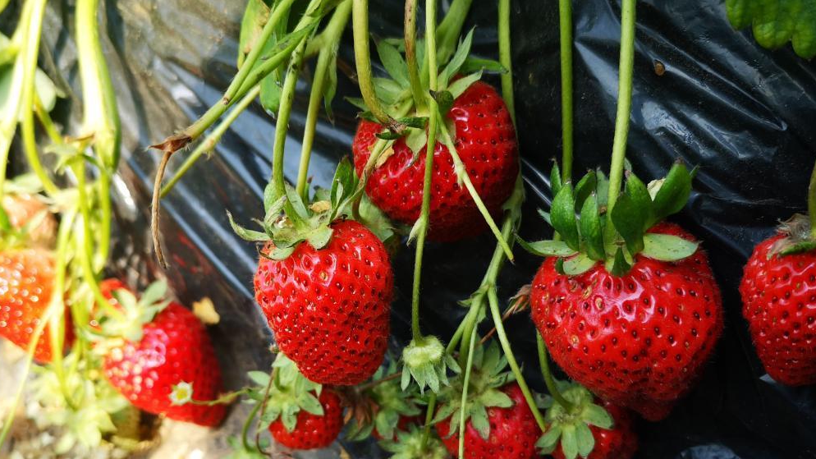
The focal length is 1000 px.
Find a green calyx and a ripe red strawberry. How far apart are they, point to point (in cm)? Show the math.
Green calyx: pixel (613, 222), depth ≈ 20.8 cm
Ripe red strawberry: pixel (632, 327), depth ≈ 21.5 cm
Difference in the image plane ≈ 2.2 cm
Depth difference = 21.5 - 20.8 = 0.7 cm
Distance = √(difference in the image plane² + depth difference²) = √(2.2² + 0.7²) = 2.3 cm
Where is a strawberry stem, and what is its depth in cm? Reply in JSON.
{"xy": [319, 88], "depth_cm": 23.6}
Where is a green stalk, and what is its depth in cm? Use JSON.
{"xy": [430, 121], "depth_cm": 21.3}
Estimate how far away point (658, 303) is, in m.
0.21
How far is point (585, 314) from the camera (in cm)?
21.9
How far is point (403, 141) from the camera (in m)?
0.24
